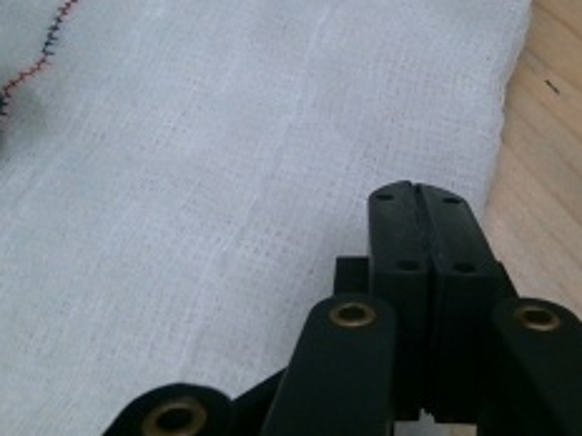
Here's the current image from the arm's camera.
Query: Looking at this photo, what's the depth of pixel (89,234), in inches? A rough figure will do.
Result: Approximately 5 inches.
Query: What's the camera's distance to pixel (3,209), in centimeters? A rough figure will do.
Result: I'd estimate 13 centimeters.
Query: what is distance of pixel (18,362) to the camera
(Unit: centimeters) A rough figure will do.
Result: 11 centimeters from the camera.
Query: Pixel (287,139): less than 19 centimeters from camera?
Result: Yep
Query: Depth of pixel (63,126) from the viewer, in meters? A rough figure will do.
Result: Roughly 0.14 meters.
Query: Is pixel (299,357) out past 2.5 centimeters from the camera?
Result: Yep
